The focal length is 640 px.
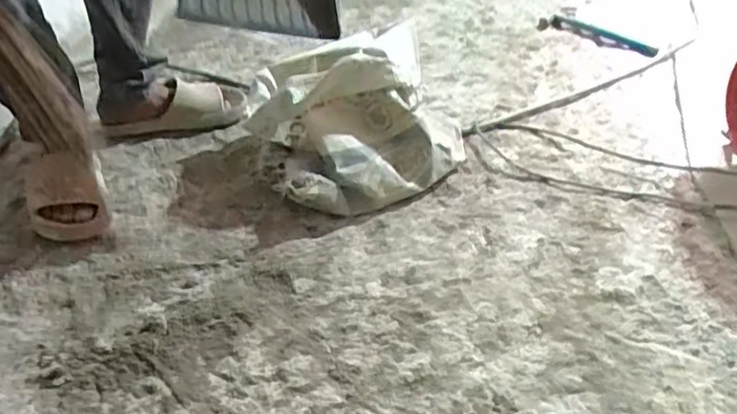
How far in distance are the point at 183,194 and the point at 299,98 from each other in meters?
0.269

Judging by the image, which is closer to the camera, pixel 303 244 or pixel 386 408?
pixel 386 408

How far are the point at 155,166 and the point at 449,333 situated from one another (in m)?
0.632

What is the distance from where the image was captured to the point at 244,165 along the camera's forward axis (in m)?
1.186

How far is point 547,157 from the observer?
49.89 inches

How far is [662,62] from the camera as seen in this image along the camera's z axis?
5.136ft

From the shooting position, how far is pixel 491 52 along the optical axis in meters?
1.593

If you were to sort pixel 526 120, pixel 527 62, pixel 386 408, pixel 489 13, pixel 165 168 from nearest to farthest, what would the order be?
pixel 386 408
pixel 165 168
pixel 526 120
pixel 527 62
pixel 489 13

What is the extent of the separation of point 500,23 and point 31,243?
4.060 feet

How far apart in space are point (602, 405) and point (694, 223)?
46.1cm

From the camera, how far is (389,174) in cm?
109.7

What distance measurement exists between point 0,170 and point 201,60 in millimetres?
522

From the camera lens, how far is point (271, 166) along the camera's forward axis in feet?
3.710

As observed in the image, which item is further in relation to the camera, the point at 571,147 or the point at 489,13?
the point at 489,13

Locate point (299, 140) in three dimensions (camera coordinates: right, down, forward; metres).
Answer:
(-0.122, -0.117, 1.122)

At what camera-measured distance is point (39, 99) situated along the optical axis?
83.3 centimetres

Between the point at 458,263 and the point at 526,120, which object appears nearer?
the point at 458,263

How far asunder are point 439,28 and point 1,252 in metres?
1.138

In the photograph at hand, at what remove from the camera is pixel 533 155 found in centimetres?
127.4

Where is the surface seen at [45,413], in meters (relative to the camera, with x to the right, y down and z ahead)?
(-0.406, 0.259, 0.796)

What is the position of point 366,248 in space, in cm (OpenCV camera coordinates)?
(-0.4, 6.8, 104.5)

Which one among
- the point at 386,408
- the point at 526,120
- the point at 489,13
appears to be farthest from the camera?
the point at 489,13

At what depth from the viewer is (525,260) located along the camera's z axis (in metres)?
1.047
